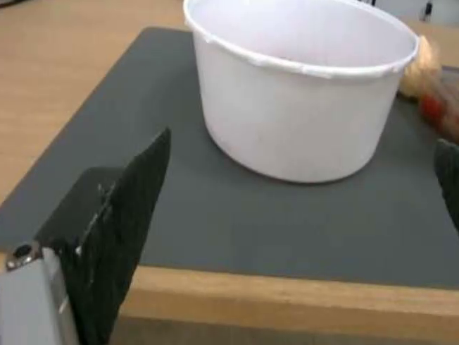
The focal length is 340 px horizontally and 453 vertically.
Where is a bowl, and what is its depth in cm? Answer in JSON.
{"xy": [299, 79], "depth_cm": 26.9}
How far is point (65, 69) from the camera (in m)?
0.438
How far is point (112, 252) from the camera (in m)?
0.091
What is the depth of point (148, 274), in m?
0.237
